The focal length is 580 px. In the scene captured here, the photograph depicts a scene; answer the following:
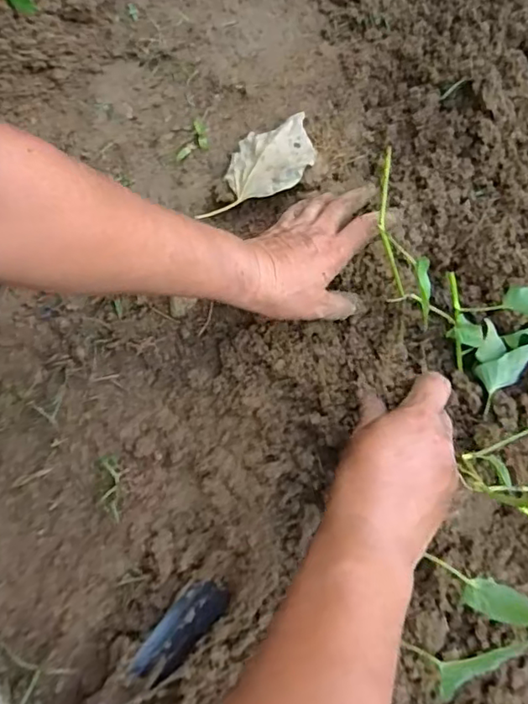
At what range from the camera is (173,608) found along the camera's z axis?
50.6 cm

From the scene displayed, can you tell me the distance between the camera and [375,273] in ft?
1.646

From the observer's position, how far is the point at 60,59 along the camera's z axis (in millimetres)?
589

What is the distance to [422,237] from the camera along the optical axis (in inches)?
20.14

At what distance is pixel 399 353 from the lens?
518 mm

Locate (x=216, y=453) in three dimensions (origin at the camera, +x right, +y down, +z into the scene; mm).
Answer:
(-40, 75, 519)

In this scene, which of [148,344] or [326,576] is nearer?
[326,576]

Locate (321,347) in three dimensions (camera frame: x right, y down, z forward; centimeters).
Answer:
(5.0, -1.0, 51.8)

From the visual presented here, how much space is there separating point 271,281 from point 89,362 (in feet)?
0.710

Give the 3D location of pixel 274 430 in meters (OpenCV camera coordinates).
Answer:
(0.008, 0.058, 0.529)

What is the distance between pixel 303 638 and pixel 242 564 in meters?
0.184

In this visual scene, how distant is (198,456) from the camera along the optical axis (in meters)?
0.526

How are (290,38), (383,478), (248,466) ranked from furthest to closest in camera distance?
(290,38) > (248,466) > (383,478)

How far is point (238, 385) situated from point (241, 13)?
42.3cm

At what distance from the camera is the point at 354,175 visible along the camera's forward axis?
55.0cm

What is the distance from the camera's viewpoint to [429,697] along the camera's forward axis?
48.7 cm

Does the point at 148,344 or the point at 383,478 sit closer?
the point at 383,478

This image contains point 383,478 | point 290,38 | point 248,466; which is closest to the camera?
point 383,478

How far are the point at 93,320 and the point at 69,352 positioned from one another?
3.4 centimetres

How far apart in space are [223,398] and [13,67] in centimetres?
42.8

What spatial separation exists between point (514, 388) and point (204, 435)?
0.265 meters

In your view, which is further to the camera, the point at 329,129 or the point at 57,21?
the point at 57,21

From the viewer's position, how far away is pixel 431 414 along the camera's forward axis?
0.393m
